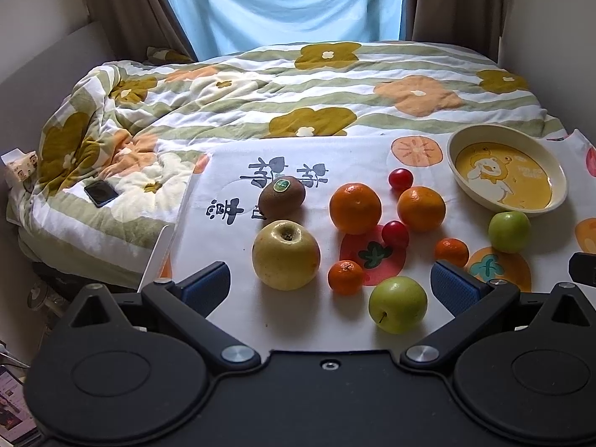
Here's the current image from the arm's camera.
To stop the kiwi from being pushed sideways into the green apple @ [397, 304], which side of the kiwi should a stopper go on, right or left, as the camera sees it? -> Right.
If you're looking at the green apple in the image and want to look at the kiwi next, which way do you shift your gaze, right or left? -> Left.
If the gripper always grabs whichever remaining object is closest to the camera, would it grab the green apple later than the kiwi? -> No.
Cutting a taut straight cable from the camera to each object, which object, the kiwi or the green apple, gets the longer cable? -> The kiwi.
